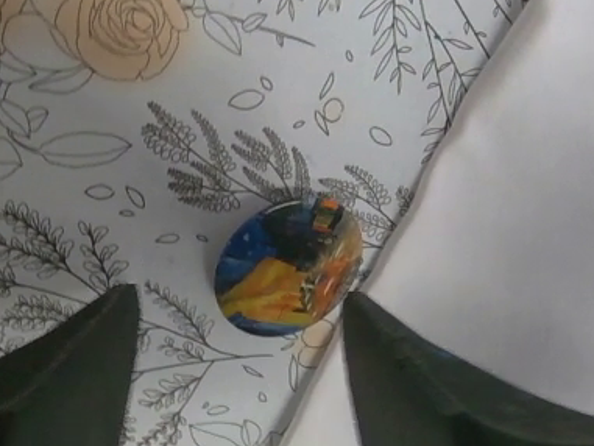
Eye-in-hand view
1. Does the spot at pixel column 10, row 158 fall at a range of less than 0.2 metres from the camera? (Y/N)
Y
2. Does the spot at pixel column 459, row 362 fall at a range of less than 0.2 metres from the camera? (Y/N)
Y
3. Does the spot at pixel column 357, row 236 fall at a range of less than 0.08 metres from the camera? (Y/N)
N
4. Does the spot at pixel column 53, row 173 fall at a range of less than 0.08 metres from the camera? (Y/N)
N
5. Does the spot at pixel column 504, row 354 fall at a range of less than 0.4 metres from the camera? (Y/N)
Y
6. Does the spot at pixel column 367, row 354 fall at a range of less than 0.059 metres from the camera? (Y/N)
N
